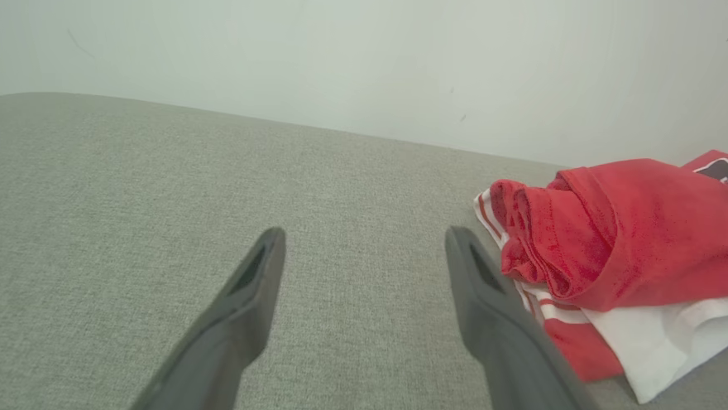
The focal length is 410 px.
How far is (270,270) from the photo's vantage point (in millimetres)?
90

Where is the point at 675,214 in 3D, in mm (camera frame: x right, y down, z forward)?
(201, 6, 253)

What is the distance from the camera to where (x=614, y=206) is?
0.256 metres

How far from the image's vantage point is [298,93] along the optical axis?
2.089 feet

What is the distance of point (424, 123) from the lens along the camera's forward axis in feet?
2.202

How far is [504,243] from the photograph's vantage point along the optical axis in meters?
0.296

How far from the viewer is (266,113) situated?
647mm

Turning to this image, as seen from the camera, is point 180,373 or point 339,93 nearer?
point 180,373

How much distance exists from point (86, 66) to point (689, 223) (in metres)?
0.754

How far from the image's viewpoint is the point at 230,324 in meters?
0.074

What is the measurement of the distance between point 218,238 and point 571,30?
0.608 m

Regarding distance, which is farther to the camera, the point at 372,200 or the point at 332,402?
the point at 372,200

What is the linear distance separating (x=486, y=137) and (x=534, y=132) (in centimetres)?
8.1

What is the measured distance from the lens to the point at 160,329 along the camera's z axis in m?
0.206

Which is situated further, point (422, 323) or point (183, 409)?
point (422, 323)

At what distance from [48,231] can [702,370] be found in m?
0.438

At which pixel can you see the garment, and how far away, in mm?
[648,244], 242 mm

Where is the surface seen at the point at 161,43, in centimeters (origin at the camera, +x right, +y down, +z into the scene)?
(-29.7, -23.8, 59.2)
